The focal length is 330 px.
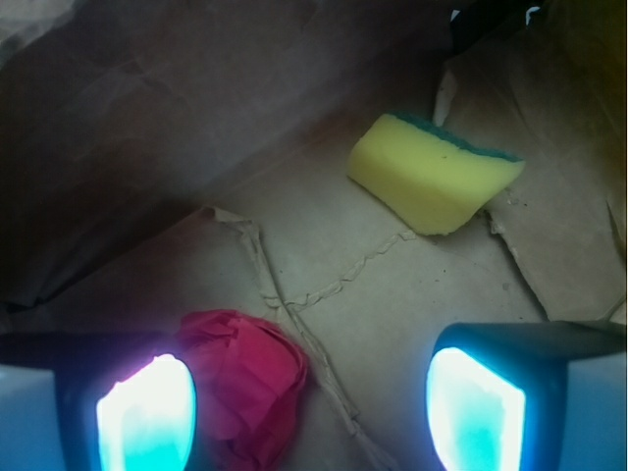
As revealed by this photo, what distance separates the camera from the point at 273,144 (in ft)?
0.51

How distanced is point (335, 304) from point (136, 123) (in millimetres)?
106

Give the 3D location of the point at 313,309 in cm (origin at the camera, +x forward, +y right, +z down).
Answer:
(14.3, 0.7, 3.1)

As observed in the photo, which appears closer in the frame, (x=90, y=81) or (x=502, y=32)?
(x=90, y=81)

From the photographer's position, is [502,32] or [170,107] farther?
[502,32]

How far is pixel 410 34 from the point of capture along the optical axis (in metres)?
0.15

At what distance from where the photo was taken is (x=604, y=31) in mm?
110

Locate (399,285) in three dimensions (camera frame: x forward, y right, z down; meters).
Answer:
(0.146, 0.046, 0.021)

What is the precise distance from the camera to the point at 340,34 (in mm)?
135

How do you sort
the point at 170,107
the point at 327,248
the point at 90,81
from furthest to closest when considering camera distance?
the point at 327,248
the point at 170,107
the point at 90,81

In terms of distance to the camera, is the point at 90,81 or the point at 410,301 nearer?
the point at 90,81

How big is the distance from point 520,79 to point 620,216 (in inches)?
3.42

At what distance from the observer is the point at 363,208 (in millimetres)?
154

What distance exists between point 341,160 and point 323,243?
43 millimetres

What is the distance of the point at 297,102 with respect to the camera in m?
0.15

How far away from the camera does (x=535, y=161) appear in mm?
159

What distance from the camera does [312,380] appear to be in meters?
0.13

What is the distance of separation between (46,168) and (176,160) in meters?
0.05

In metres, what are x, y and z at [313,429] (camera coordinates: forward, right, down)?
(0.127, 0.006, 0.076)

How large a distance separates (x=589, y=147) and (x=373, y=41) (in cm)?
12.2

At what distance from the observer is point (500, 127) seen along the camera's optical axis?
162 mm

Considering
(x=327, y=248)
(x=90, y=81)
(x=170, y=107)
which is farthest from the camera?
(x=327, y=248)

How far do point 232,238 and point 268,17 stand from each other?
0.290ft
